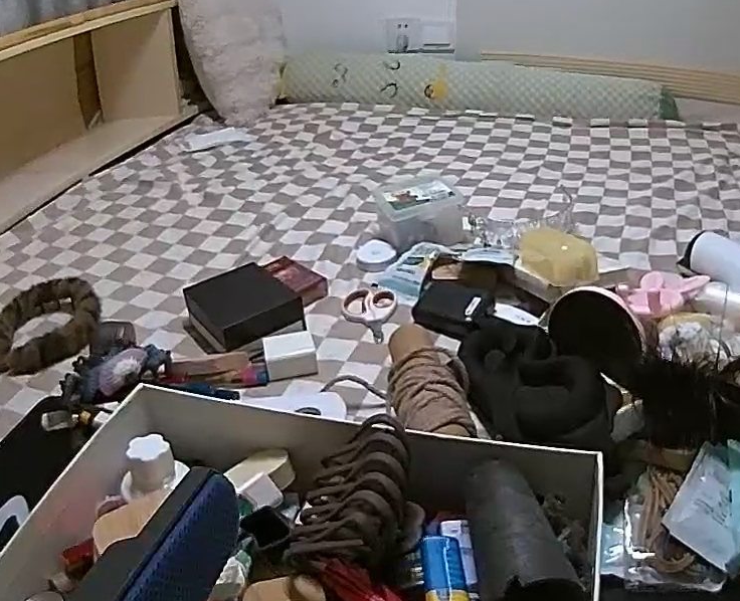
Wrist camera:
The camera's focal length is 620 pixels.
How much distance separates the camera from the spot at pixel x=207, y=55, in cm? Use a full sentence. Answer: The spot at pixel x=207, y=55 appears at a camera distance of 113.8 cm.
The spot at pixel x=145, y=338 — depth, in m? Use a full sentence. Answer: From the lens, the spot at pixel x=145, y=338 is about 0.615 m away.
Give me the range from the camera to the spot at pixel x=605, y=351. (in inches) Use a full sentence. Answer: The camera is separated from the spot at pixel x=605, y=351 by 18.5 in.
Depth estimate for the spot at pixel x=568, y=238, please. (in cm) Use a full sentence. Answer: Looking through the camera, the spot at pixel x=568, y=238 is about 54.9 cm away.
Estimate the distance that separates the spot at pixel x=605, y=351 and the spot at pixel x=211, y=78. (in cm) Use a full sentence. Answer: The vector from the spot at pixel x=605, y=351 to the spot at pixel x=211, y=78 has a length of 98.1 cm.
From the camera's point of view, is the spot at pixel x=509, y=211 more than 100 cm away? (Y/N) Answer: N
